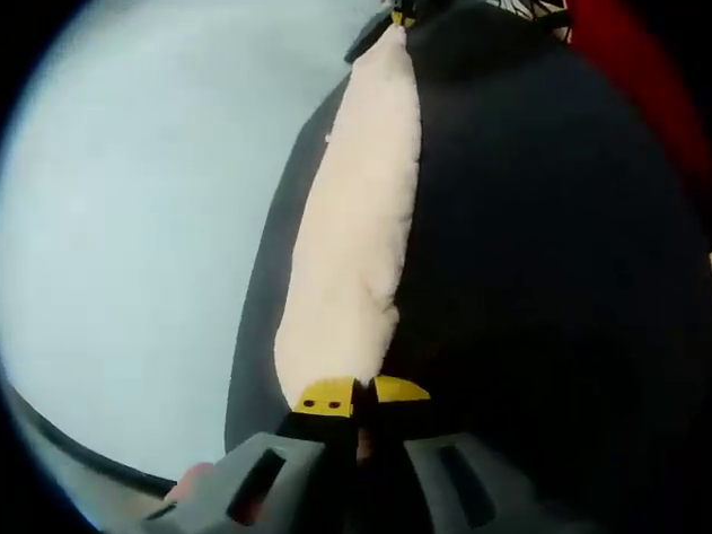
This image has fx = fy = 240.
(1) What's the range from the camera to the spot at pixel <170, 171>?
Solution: Around 454 mm.
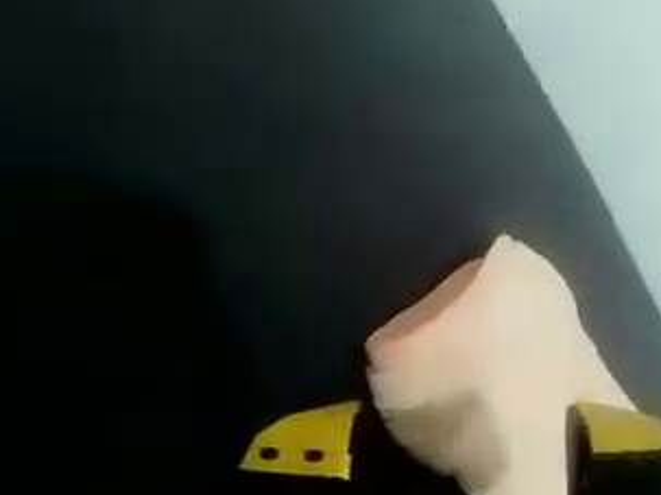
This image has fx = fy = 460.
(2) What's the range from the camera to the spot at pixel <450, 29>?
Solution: Around 326 mm.
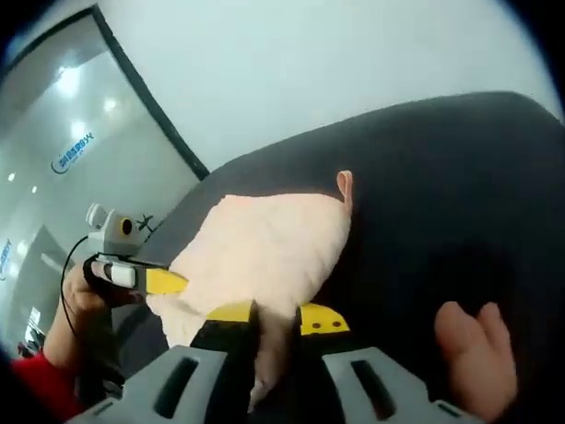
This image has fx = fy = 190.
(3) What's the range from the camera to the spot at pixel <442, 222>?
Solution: Around 103 mm.
